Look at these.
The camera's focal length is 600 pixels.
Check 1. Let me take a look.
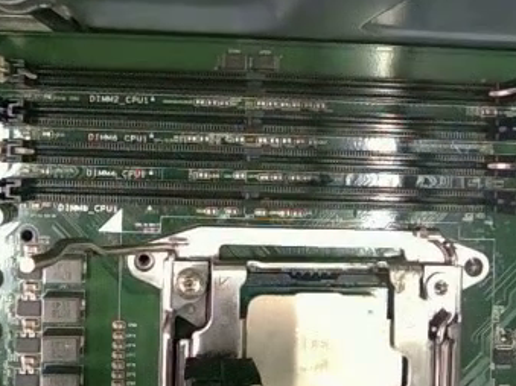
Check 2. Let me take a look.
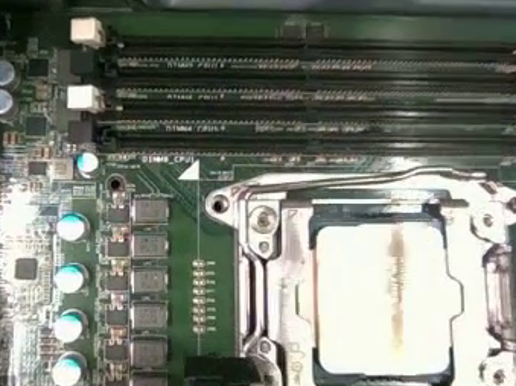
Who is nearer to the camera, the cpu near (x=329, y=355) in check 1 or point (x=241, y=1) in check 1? Point (x=241, y=1) in check 1.
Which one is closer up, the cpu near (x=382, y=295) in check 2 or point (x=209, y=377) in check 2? Point (x=209, y=377) in check 2.
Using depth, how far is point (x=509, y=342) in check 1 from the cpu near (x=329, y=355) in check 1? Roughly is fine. 57 mm.
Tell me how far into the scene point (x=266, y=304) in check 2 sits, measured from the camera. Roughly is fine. 185 mm.
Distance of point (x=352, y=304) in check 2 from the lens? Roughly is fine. 186 mm.
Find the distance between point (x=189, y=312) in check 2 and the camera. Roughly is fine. 186 mm.
